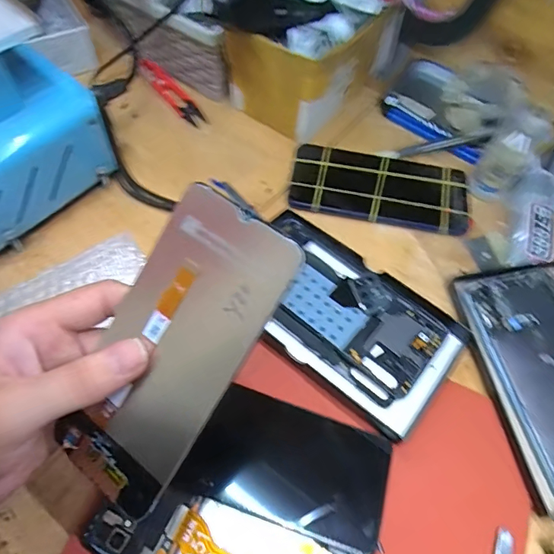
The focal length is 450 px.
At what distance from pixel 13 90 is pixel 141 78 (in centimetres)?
13.6

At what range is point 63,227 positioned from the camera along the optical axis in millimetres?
382

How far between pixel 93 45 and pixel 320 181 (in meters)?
0.29

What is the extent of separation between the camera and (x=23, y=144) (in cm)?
32.3

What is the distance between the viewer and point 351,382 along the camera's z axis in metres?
0.31

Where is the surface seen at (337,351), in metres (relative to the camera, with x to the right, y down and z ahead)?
(0.043, 0.054, 0.324)

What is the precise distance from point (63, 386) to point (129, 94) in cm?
32.4

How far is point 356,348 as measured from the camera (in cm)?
32.7

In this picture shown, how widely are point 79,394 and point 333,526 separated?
0.16 meters

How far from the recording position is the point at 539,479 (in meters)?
0.29

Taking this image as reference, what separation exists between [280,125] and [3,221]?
0.830 feet

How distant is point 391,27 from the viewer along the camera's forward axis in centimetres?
46.6

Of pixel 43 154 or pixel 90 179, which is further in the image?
pixel 90 179

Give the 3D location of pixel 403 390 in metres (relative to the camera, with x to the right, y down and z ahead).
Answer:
(0.088, 0.078, 0.314)

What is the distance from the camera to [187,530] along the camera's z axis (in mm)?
262

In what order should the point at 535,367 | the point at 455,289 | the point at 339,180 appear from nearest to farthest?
the point at 535,367 → the point at 455,289 → the point at 339,180

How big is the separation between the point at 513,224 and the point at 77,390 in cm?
35.9

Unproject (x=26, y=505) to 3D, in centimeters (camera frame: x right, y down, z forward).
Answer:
(-15.5, 14.2, 28.0)

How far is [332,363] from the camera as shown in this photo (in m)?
0.32

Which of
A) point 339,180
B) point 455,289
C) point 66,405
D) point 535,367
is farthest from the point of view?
point 339,180

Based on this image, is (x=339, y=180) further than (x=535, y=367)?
Yes

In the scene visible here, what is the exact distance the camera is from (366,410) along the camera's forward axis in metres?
0.30

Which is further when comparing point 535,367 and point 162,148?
point 162,148
